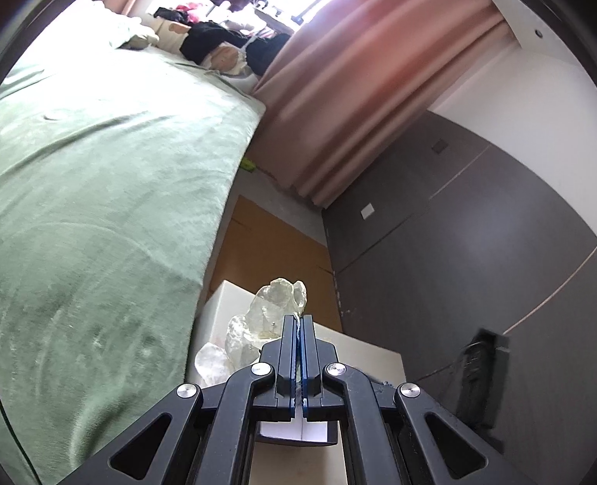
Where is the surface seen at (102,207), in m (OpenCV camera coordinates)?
(-0.264, -0.054, 0.241)

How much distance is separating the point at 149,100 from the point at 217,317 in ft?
2.052

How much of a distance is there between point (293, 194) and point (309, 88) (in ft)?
2.636

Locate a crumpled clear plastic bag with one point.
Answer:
(263,320)

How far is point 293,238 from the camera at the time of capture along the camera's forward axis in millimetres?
1380

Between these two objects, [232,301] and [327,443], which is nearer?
[327,443]

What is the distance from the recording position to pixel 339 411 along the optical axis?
0.208ft

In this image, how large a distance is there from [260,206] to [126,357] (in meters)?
1.255

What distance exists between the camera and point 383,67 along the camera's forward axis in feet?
3.589

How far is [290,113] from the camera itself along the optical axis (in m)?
1.341

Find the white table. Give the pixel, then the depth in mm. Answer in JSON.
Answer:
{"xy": [372, 351], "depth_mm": 434}

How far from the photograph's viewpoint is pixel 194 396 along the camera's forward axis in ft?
0.192

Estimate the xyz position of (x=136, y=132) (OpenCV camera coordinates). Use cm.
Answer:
(-33.7, -23.9, 38.0)

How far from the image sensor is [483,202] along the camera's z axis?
783 millimetres

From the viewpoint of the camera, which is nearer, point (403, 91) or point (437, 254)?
point (437, 254)

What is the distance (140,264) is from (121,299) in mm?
54

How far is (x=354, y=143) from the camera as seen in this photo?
1446 mm

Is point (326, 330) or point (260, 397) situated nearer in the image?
point (260, 397)

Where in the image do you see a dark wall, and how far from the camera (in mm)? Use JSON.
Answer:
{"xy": [468, 242], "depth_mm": 784}

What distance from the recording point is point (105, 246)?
217mm
